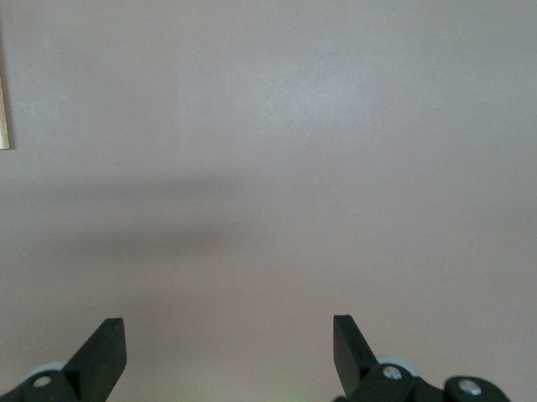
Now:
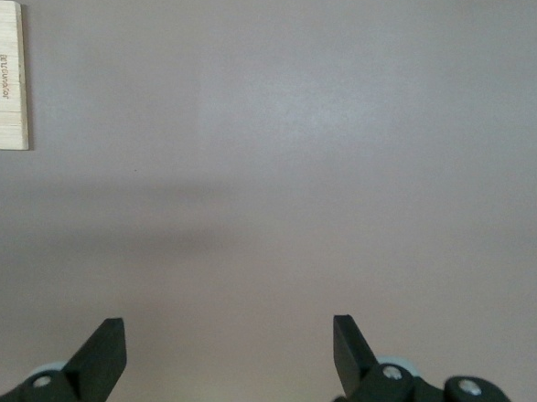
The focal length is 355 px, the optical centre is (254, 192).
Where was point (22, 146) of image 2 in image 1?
[2, 146]
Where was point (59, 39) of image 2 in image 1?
[31, 35]
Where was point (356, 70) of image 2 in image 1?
[334, 52]
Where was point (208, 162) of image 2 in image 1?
[189, 152]
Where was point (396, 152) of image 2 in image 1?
[379, 133]
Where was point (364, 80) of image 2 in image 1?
[343, 62]
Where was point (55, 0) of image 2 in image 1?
out of view
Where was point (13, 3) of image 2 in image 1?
out of view
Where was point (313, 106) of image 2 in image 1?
[292, 91]
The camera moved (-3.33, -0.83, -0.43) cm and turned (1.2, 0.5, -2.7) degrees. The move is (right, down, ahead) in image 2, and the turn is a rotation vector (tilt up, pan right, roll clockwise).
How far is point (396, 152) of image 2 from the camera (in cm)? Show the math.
In image 1: (379, 133)
Lens distortion: small
Without the rotation = (379, 133) rotated by (-1.2, -0.5, 2.7) degrees = (378, 147)
Parallax in x = 378 - 396 = -18 px
Pixels from centre = 378 - 254 = 124 px
Depth = (focal length * move right - pixels from centre * move ahead) / parallax = (355 * (-3.33) - 124 * (-0.43)) / (-18) = (-1182.15 - (-53.32)) / (-18) = -1128.83 / (-18) = 62.7 cm
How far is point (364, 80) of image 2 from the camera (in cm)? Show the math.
In image 1: (343, 62)
Lens distortion: small
Without the rotation = (343, 62) rotated by (-1.2, -0.5, 2.7) degrees = (345, 75)
Parallax in x = 345 - 364 = -19 px
Pixels from centre = 345 - 254 = 91 px
Depth = (focal length * move right - pixels from centre * move ahead) / parallax = (355 * (-3.33) - 91 * (-0.43)) / (-19) = (-1182.15 - (-39.13)) / (-19) = -1143.02 / (-19) = 60.2 cm
